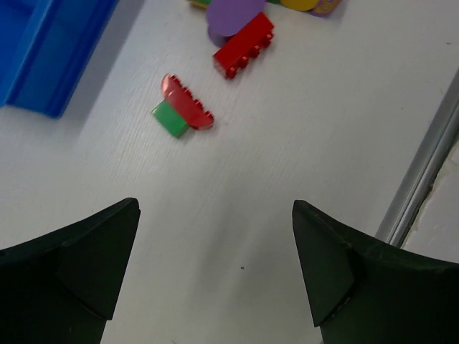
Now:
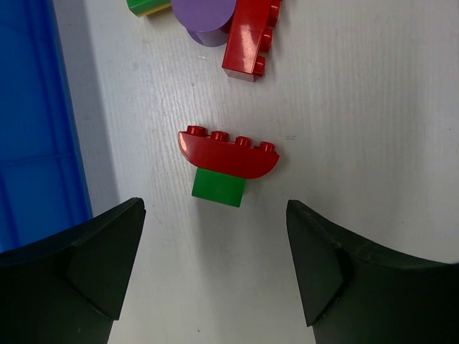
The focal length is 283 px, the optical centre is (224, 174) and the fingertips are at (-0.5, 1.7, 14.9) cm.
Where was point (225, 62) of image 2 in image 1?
[216, 54]
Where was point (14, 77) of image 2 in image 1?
out of view
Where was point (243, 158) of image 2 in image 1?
[193, 110]
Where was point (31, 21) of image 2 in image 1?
out of view
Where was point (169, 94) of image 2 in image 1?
[174, 53]
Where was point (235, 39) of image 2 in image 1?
[228, 47]
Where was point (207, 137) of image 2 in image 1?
[180, 87]
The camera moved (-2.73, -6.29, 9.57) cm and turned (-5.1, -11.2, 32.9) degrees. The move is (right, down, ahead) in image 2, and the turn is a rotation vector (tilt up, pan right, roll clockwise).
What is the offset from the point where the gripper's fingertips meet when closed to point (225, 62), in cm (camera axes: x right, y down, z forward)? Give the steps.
Same point in image 1: (216, 54)
Lens distortion: small
Without the rotation = (216, 54) rotated by (5.1, 11.2, -32.9) degrees = (196, 35)
Parallax in x = 196 - 225 = -29 px
Pixels from centre = 196 - 224 = -28 px
Depth = (focal length · move right - pixels from centre · move ahead) / parallax = (283 · (-2.73) - (-28) · 9.57) / (-29) = (-772.59 - (-267.96)) / (-29) = -504.63 / (-29) = 17.4 cm
Right of the camera = (x - centre x) · depth / focal length = (225 - 224) · 17.4 / 283 = 0.1 cm
Down from the camera = (y - centre y) · depth / focal length = (62 - 174) · 17.4 / 283 = -6.9 cm
From the fingertips = (right, down, depth) - fingertips = (0.1, -6.9, 17.4) - (-0.5, 1.7, 14.9) = (0.6, -8.6, 2.5) cm
Between the fingers? no
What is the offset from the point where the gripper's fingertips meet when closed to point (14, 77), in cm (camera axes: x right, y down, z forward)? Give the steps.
Same point in image 1: out of view, so can't triangulate
Depth by eye ≈ 16.8 cm
Right of the camera ≈ -12.6 cm
Down from the camera ≈ -5.9 cm
From the fingertips = (right, down, depth) - fingertips = (-12.6, -5.9, 16.8) - (-0.5, 1.7, 14.9) = (-12.1, -7.6, 1.9) cm
Between the fingers? no
